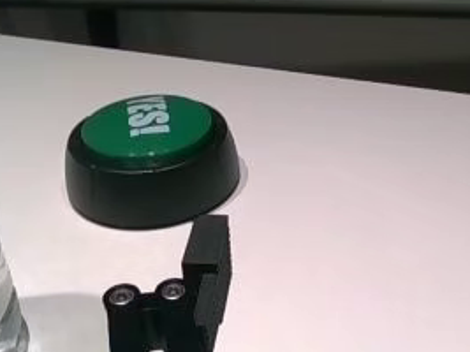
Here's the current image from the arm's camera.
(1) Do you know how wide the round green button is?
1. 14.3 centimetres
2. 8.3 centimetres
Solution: 2
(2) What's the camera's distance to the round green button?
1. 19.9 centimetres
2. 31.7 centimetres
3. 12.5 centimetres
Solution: 2
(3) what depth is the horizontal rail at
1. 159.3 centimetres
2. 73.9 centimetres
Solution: 2
